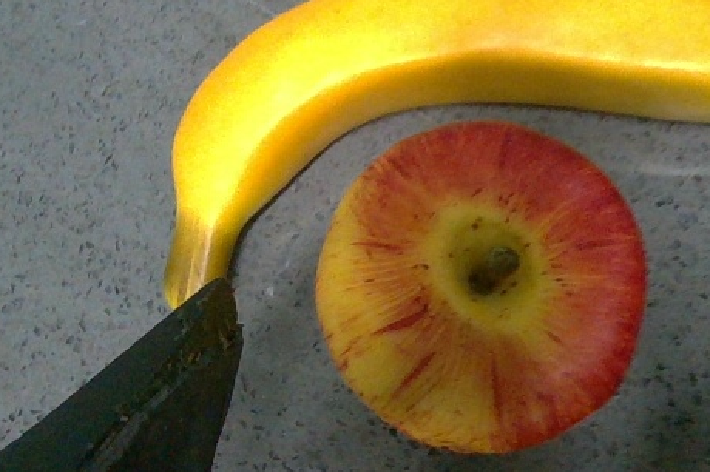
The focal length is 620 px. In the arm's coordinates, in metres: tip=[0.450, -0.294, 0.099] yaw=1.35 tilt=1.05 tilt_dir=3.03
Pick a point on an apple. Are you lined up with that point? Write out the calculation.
Apple: at (480, 286)
Spot straight below the gripper: (484, 305)
Error right in the image ≈ -0.001 m
Error up in the image ≈ 0.004 m
Image right, in the arm's axes = (cos(yaw), sin(yaw)) = (cos(1.35), sin(1.35)) = (0.219, 0.976)
Image up, in the arm's axes = (-sin(yaw), cos(yaw)) = (-0.976, 0.219)
Move = error right × image right + error up × image up = -0.001 × (0.219, 0.976) + 0.004 × (-0.976, 0.219) = (-0.004, 0.000) m
Goal = tip + move = (0.450, -0.294) + (-0.004, 0.000) = (0.446, -0.294) m
Length of the move = √((-0.004)² + 0.000²) = 0.004 m
Lined up (within 0.02 m)? 0.004 < 0.02, so yes
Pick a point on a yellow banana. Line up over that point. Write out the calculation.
Yellow banana: at (474, 62)
Spot straight below the gripper: (484, 305)
Error right in the image ≈ -0.002 m
Error up in the image ≈ 0.073 m
Image right, in the arm's axes = (cos(yaw), sin(yaw)) = (cos(1.35), sin(1.35)) = (0.219, 0.976)
Image up, in the arm's axes = (-sin(yaw), cos(yaw)) = (-0.976, 0.219)
Move = error right × image right + error up × image up = -0.002 × (0.219, 0.976) + 0.073 × (-0.976, 0.219) = (-0.072, 0.014) m
Goal = tip + move = (0.450, -0.294) + (-0.072, 0.014) = (0.378, -0.280) m
Length of the move = √((-0.072)² + 0.014²) = 0.073 m
Already lined up (within 0.02 m)? 0.073 ≥ 0.02, so no
